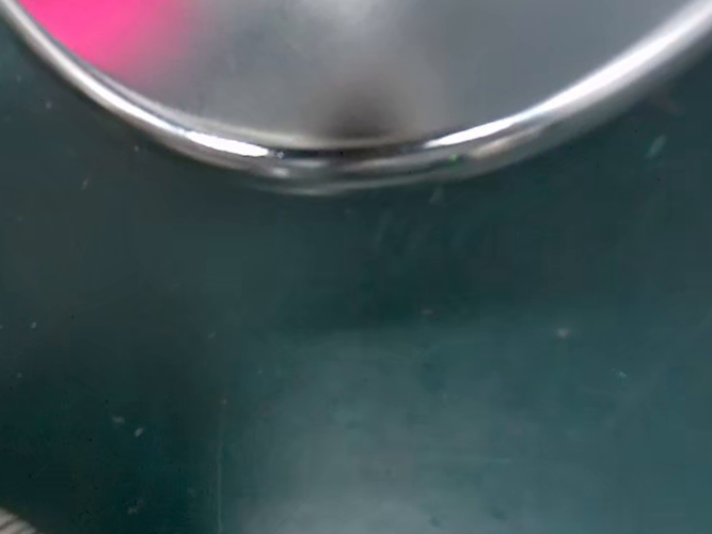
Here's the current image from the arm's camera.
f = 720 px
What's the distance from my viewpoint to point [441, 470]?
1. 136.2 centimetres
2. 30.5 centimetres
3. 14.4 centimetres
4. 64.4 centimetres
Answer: 3
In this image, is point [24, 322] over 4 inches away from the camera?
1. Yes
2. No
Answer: 1
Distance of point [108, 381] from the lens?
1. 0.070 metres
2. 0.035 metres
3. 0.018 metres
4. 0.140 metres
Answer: 4
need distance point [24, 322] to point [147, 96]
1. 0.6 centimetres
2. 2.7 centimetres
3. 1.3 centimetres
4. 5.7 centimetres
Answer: 4
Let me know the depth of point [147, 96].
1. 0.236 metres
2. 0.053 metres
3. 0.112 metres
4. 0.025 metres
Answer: 3
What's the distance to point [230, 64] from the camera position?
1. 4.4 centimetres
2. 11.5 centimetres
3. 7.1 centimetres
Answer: 2
